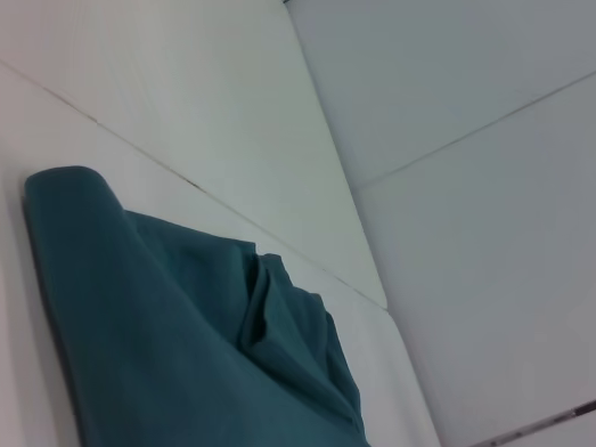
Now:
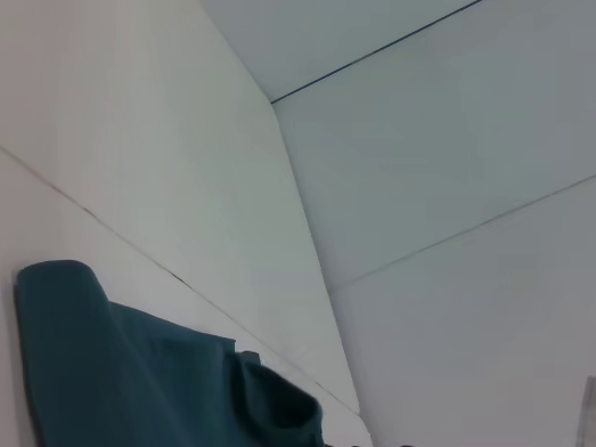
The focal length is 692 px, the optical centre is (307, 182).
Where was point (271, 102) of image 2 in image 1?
[284, 1]
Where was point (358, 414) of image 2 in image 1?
[386, 309]
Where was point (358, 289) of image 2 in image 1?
[381, 188]
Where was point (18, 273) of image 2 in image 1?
[25, 181]
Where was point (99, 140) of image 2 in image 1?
[101, 46]
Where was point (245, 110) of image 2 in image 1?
[255, 10]
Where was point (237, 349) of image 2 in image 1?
[259, 252]
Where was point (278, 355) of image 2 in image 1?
[302, 256]
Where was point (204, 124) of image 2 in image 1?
[212, 27]
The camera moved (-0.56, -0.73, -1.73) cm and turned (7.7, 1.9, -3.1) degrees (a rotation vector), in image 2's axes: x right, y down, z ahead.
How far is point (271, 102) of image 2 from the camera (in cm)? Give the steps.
Same point in image 1: (284, 1)
Lens distortion: small
With the camera's turn undone = (284, 1) rotated by (-7.7, -1.9, 3.1) degrees = (269, 96)
Shift in y = 96 - 102 = -6 px, too small to triangulate
Estimated depth ≈ 124.1 cm
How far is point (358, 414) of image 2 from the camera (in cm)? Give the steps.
Same point in image 1: (386, 309)
Lens distortion: small
With the camera's turn undone = (386, 309) rotated by (-7.7, -1.9, 3.1) degrees = (355, 411)
Shift in x = 355 - 358 = -3 px, too small to triangulate
Estimated depth ≈ 89.2 cm
